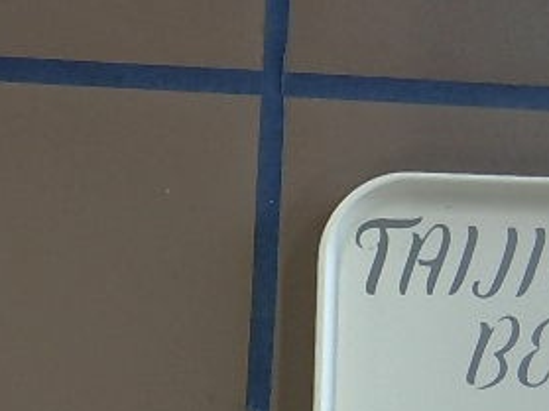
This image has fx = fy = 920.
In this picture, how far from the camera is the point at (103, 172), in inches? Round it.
approx. 14 in
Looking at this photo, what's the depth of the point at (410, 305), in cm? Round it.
approx. 38 cm
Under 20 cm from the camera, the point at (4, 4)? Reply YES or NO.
NO
